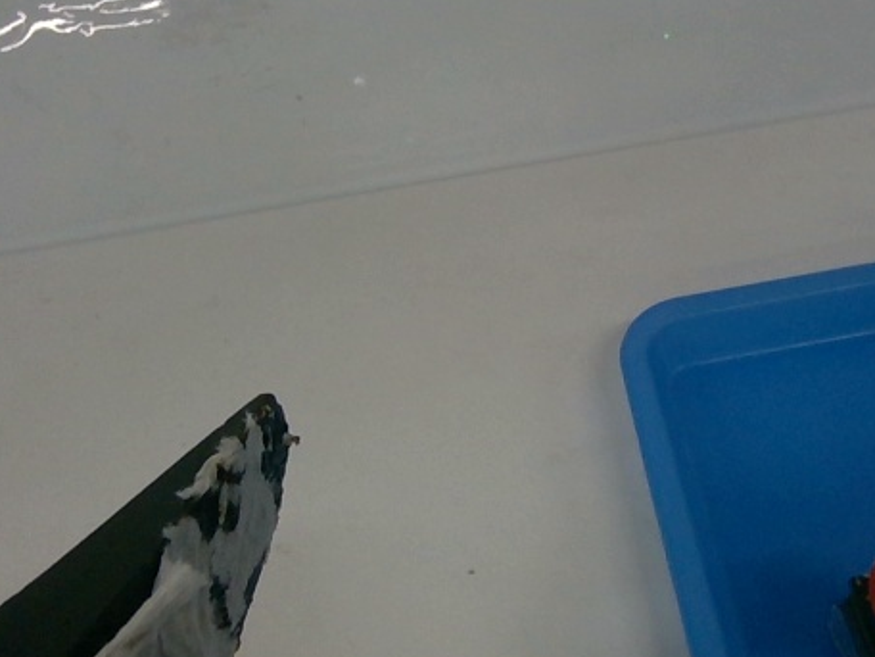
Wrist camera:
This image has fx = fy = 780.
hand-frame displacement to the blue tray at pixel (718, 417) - right by 8 cm; down by 19 cm; forward by 21 cm
